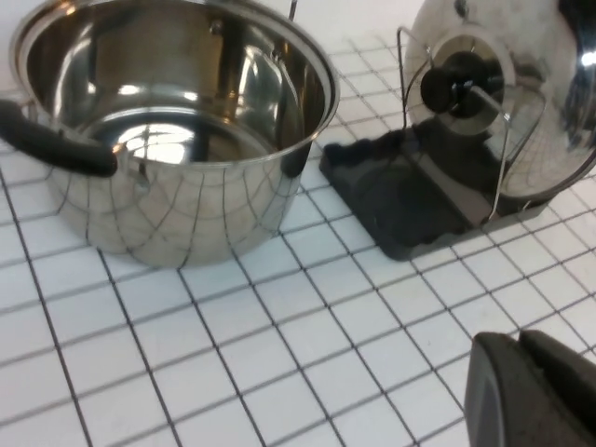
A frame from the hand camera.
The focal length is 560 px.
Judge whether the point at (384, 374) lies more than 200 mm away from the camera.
Yes
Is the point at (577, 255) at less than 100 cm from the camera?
Yes
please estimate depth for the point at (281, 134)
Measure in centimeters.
That's 51.4 cm.
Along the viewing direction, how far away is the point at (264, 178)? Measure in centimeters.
About 37.8 cm.
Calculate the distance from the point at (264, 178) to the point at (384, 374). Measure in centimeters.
Looks like 17.1 cm.
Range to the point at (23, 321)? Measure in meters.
I'd say 0.386 m.
